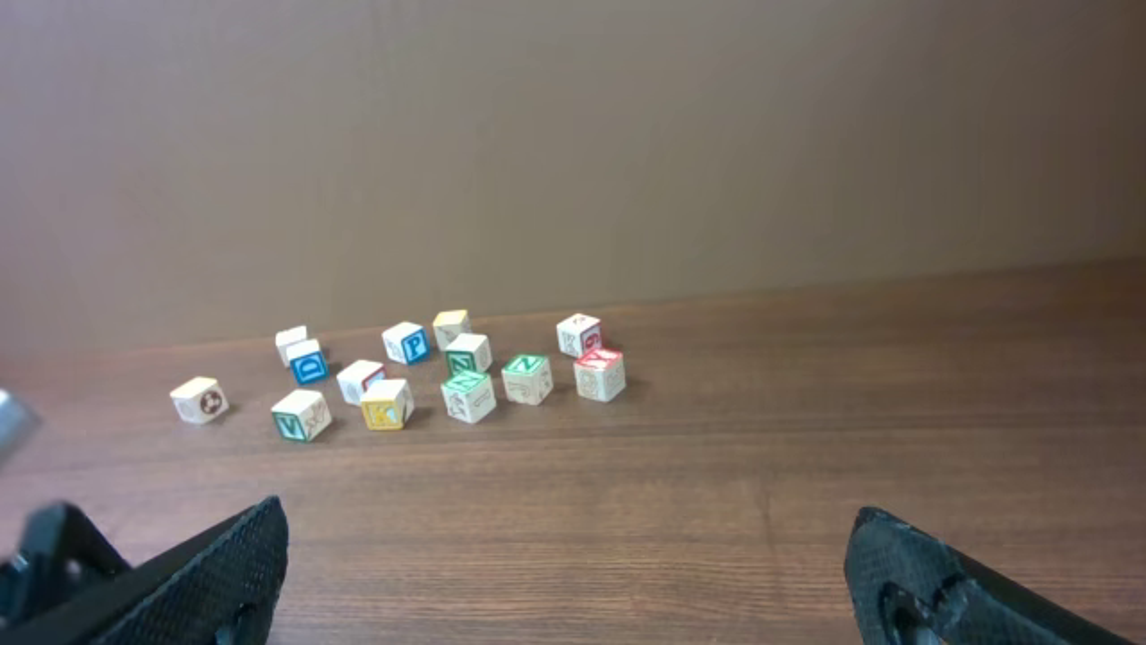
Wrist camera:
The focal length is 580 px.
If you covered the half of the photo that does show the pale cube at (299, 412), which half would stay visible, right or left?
right
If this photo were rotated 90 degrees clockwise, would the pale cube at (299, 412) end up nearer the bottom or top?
top
